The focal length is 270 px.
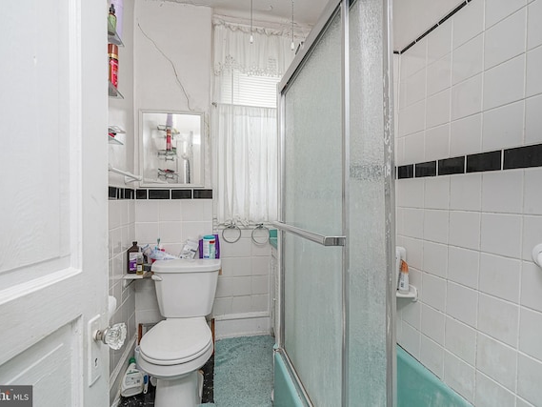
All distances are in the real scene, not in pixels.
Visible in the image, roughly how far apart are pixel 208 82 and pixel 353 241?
1856 mm

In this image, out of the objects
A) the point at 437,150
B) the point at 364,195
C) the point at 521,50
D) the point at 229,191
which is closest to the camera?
the point at 364,195

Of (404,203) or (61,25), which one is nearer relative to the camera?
(61,25)

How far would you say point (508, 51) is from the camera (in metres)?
0.91

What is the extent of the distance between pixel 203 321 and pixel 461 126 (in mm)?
1723

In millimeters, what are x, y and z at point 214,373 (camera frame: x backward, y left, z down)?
(-1812, 373, 1126)

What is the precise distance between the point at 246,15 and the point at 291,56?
1.58 ft

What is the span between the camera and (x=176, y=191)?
208 centimetres

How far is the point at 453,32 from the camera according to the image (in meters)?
1.13

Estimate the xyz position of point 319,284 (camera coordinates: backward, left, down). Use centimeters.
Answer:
(-97, -17, 29)

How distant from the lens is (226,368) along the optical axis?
1.86 meters

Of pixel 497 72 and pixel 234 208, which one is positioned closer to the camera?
pixel 497 72

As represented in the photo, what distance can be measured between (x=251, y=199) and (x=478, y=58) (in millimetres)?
1641

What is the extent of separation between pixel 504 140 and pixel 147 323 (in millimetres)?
2329

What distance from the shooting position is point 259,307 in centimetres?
233

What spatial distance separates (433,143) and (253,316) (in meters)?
1.85

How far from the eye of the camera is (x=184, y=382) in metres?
1.41

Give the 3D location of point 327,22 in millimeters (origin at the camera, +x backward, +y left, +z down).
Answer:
(-862, -178, -572)

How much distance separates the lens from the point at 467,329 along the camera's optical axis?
106cm

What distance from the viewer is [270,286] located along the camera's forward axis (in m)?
2.23

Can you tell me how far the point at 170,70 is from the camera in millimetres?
2033

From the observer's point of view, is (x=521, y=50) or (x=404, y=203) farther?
(x=404, y=203)

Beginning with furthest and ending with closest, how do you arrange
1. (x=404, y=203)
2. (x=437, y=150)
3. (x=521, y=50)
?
(x=404, y=203) > (x=437, y=150) > (x=521, y=50)
